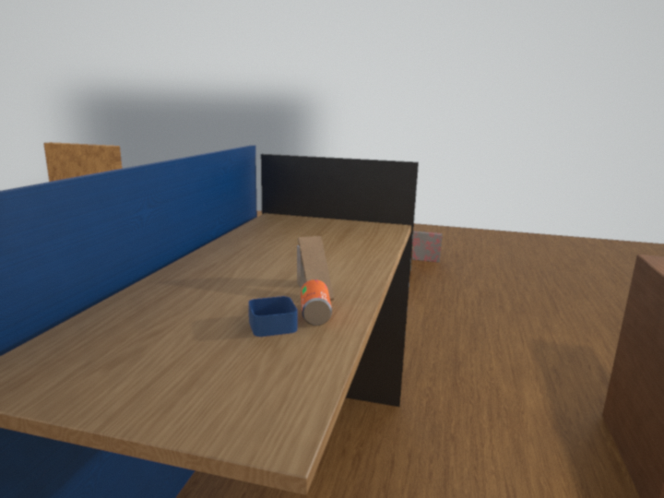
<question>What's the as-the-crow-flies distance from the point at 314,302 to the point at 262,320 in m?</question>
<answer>0.119</answer>
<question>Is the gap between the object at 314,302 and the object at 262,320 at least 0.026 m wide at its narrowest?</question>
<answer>no</answer>
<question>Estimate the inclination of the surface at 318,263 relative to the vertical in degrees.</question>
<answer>44</answer>
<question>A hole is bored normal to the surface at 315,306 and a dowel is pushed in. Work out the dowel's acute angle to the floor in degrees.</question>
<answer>0</answer>
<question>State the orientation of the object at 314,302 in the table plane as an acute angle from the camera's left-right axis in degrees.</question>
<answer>85</answer>
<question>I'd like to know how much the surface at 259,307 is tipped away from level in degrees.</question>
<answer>90</answer>
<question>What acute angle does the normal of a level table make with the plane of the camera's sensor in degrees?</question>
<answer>17</answer>
